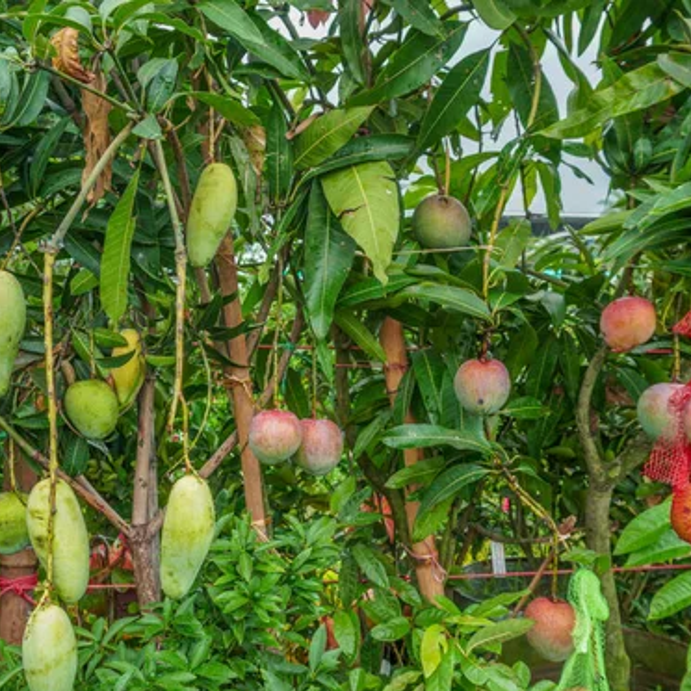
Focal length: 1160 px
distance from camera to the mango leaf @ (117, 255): 1.44 meters
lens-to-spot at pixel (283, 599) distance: 1.51 meters
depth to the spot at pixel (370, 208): 1.59 meters
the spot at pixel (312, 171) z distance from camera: 1.65 meters
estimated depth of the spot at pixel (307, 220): 1.68 meters
